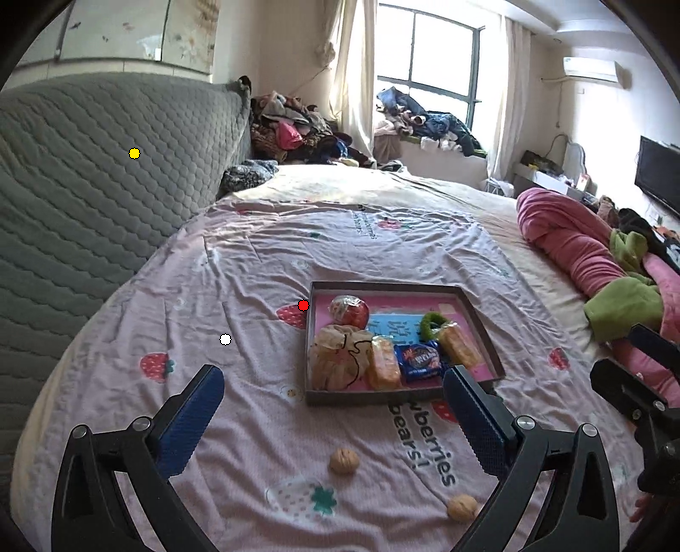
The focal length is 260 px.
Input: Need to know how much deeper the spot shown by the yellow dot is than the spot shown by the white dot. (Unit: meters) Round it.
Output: 0.10 m
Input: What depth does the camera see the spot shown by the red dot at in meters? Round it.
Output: 0.48 m
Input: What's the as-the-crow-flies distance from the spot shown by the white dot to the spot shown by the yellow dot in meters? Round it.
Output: 0.61 m
